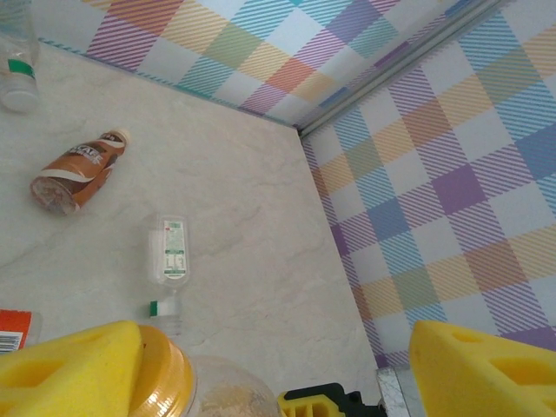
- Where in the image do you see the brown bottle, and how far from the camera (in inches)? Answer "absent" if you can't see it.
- (78,169), 15.8 inches
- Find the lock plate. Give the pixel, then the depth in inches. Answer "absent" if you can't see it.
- absent
